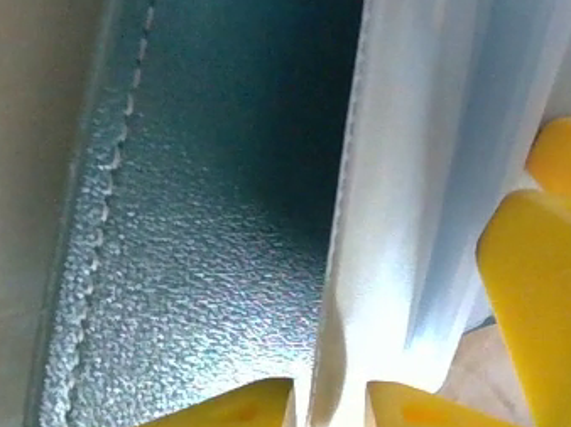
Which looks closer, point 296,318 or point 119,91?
point 119,91

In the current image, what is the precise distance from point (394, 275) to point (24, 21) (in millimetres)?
68

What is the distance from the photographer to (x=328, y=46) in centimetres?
8.8

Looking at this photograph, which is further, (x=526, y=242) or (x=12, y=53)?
(x=526, y=242)

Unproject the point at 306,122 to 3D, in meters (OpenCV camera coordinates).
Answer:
(0.003, -0.013, 0.091)

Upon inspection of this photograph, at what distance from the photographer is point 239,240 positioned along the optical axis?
0.090m

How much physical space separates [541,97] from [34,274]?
3.75 inches

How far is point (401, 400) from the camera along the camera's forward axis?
0.272 feet

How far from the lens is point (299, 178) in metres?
0.094

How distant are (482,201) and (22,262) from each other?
0.080 meters

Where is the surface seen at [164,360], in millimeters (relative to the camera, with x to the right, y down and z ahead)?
(-16, 19, 89)

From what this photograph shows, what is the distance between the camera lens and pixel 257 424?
0.255ft

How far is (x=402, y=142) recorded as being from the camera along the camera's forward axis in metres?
0.098

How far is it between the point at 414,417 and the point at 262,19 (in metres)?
0.051

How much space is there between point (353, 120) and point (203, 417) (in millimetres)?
41

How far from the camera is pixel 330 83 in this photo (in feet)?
0.298

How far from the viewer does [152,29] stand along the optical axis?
0.070 m

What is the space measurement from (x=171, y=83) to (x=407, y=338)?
74 mm

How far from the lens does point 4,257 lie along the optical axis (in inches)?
3.06

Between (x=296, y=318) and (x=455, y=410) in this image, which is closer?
(x=455, y=410)

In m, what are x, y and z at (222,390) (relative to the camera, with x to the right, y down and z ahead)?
(-0.009, 0.026, 0.102)
